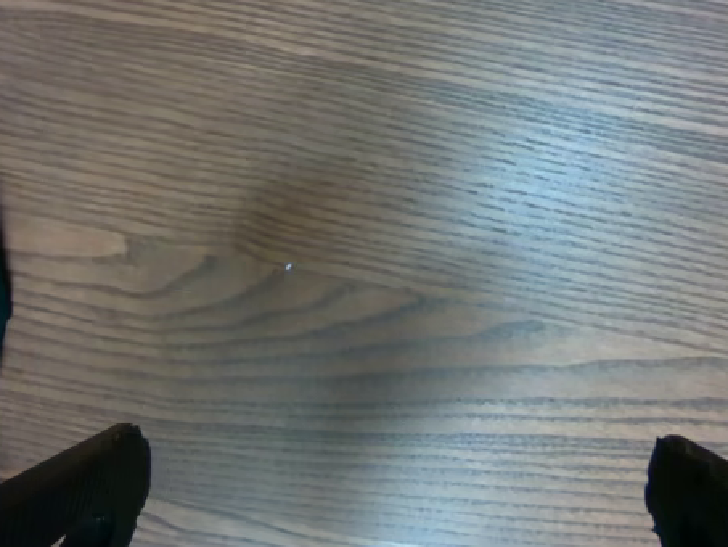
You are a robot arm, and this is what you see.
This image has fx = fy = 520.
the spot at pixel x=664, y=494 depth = 8.7 centimetres
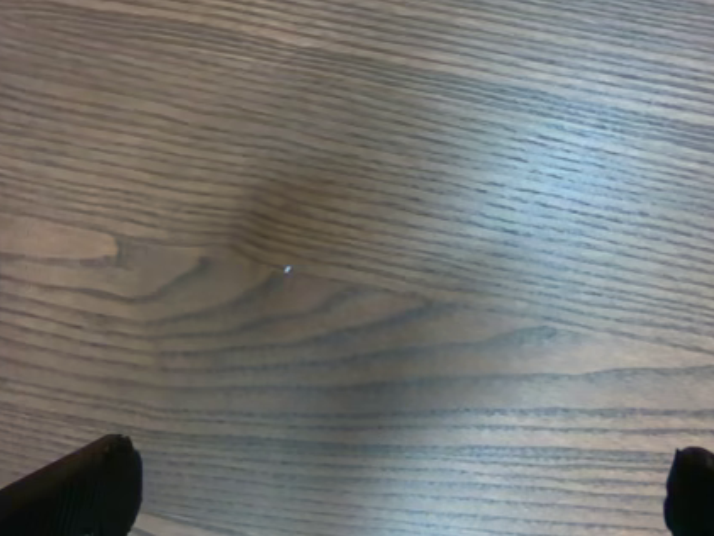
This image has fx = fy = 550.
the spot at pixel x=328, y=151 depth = 22.6 centimetres
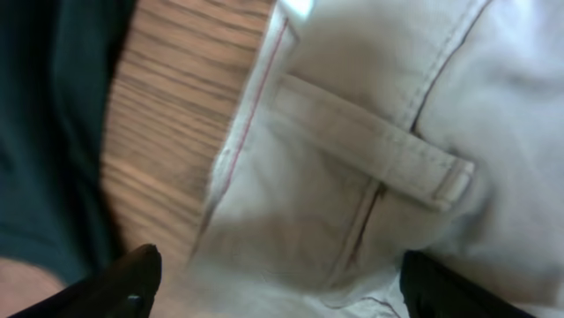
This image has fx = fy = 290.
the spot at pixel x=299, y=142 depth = 11.0 centimetres
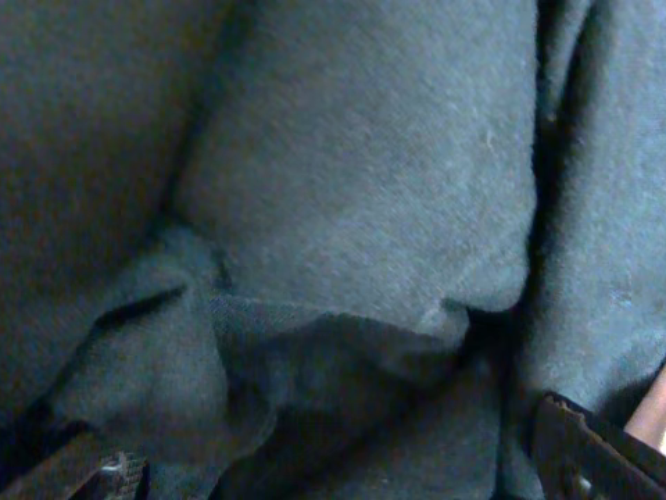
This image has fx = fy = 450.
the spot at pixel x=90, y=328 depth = 6.9 centimetres
